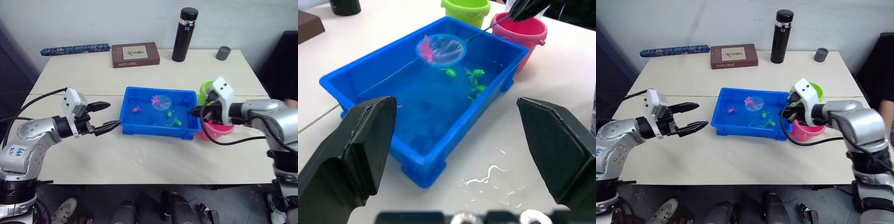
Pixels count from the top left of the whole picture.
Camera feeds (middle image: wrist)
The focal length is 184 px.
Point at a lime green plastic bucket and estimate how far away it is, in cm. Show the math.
Position in the image: (466, 8)
Opposite edges: (445, 14), (488, 14)
Apparent size = 488 - 445 = 43 px
Actual size: about 9.7 cm
Distance from the camera = focal length * actual size / apparent size = 184 * 9.7 / 43 = 41.5 cm
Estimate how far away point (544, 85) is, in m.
0.353
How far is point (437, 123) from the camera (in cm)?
27.0
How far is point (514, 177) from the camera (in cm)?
23.5
